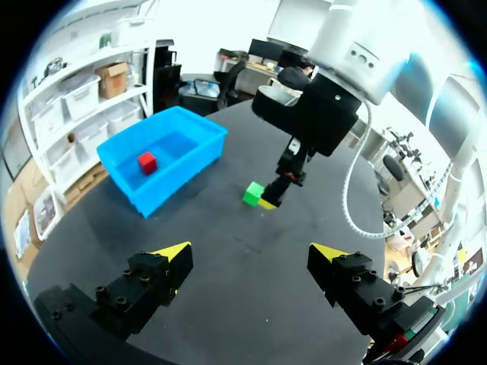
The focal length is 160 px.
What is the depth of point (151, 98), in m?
1.06
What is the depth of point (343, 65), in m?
0.09
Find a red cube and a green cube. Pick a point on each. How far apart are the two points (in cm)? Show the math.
Red cube: pixel (148, 163), depth ~ 25.3 cm
Green cube: pixel (253, 194), depth ~ 28.2 cm
Difference in the image plane ~ 20.3 cm
Depth difference = 28.2 - 25.3 = 2.9 cm
Distance = sqrt(difference in the image plane**2 + depth difference**2) = sqrt(20.3**2 + 2.9**2) = 20.5 cm
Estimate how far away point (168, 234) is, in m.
0.22
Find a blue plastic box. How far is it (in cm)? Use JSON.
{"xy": [185, 142], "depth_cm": 35.8}
